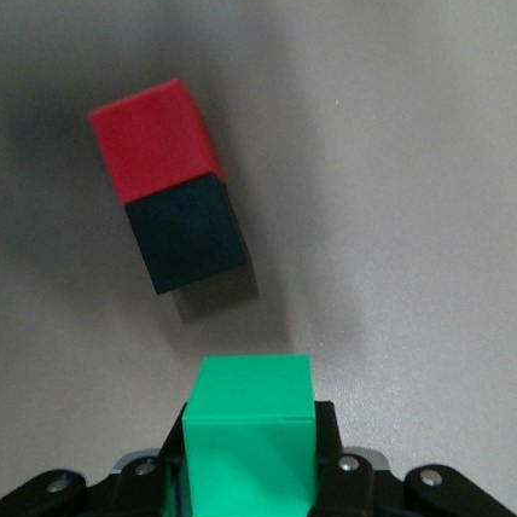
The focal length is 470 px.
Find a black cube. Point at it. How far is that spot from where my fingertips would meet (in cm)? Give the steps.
Where the fingertips would meet: pixel (258, 425), depth: about 16.4 cm
Black cube: pixel (186, 231), depth: about 16.3 cm
Ahead = object depth - fingertip depth = 16.3 - 16.4 = -0.1 cm
Right of the fingertips: about -2.5 cm
Down from the fingertips: about -6.8 cm
Total distance = sqrt(ahead^2 + right^2 + down^2) = sqrt((-0.1)^2 + (-2.5)^2 + (-6.8)^2) = 7.2 cm
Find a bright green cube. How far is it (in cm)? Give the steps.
Position in the image: (250, 454)
Edges: (184, 440), (315, 440)
Apparent span = 315 - 184 = 131 px
Real span: about 3.4 cm
Depth = focal length * real span / apparent span = 470 * 3.4 / 131 = 12.2 cm
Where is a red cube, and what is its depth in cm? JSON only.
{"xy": [152, 138], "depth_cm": 16.2}
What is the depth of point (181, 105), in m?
0.16
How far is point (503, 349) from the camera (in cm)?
20.6
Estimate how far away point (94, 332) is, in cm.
20.0
